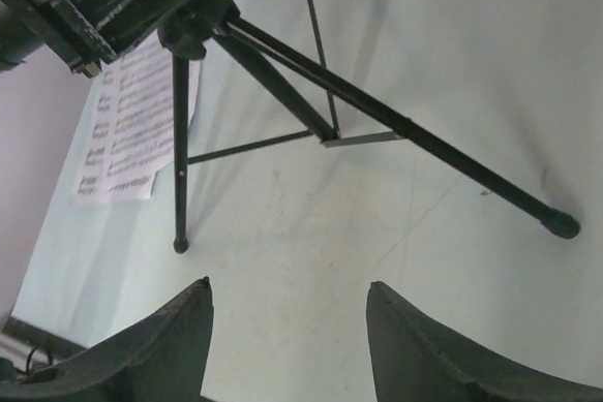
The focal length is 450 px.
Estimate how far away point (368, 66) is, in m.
0.503
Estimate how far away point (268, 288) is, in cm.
49.0
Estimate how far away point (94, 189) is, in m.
0.731
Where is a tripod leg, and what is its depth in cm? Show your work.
Position in the image: (239, 29)
Edges: (224, 23), (578, 233)
Apparent size = √((578 − 224)² + (233 − 23)²) = 412 px
True size ≈ 30.8 cm
Depth = focal length × true size ÷ apparent size = 450 × 30.8 ÷ 412 = 33.6 cm
